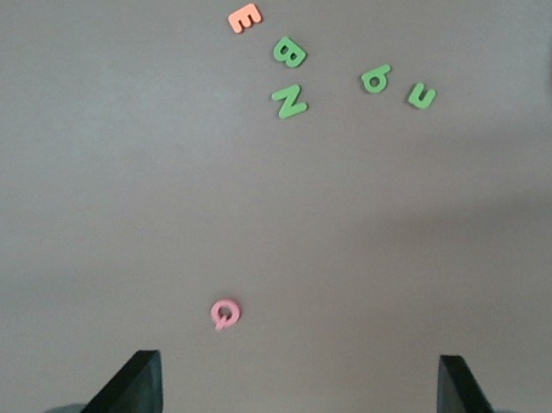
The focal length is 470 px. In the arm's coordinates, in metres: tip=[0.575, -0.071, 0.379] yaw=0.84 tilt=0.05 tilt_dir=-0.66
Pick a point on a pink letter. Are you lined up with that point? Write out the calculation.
Pink letter: at (226, 315)
Going straight down, the gripper lands at: (320, 210)
Gap right in the image: about -0.115 m
Gap up in the image: about -0.125 m
Image right, in the arm's axes = (cos(yaw), sin(yaw)) = (cos(0.84), sin(0.84)) = (0.667, 0.745)
Image up, in the arm's axes = (-sin(yaw), cos(yaw)) = (-0.745, 0.667)
Move = gap right * image right + gap up * image up = -0.115 * (0.667, 0.745) + (-0.125) * (-0.745, 0.667) = (0.016, -0.169) m
Target = tip + move = (0.575, -0.071) + (0.016, -0.169) = (0.591, -0.240) m
Distance to move = sqrt(0.016^2 + (-0.169)^2) = 0.170 m
Lined up (within 0.02 m)? 0.170 >= 0.02, so no
